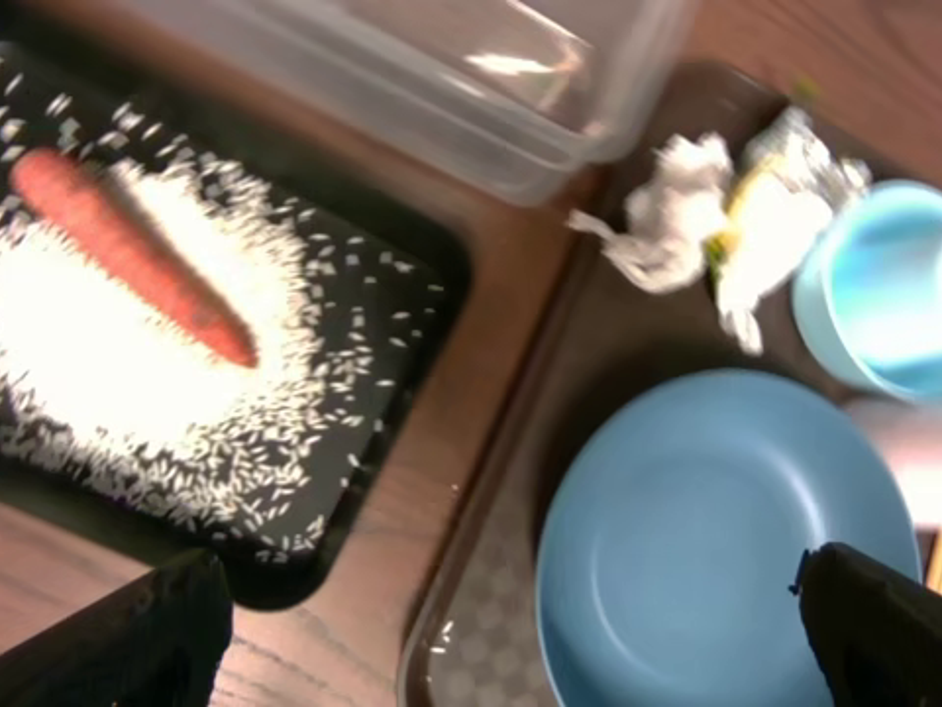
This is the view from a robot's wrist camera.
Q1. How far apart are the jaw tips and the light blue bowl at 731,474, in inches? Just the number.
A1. 11.4

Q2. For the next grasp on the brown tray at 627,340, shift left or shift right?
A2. right

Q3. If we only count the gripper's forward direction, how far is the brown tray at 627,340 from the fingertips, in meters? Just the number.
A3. 0.250

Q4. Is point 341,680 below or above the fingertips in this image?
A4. below

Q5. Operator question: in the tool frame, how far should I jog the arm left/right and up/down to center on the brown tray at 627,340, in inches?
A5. right 2.5 and down 3.0

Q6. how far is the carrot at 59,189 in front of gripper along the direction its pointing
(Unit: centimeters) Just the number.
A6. 20.4

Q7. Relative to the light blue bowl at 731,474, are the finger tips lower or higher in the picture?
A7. lower

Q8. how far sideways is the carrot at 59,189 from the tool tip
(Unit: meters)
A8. left 0.194

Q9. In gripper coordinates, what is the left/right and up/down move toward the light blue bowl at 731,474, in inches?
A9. right 4.8 and down 5.6

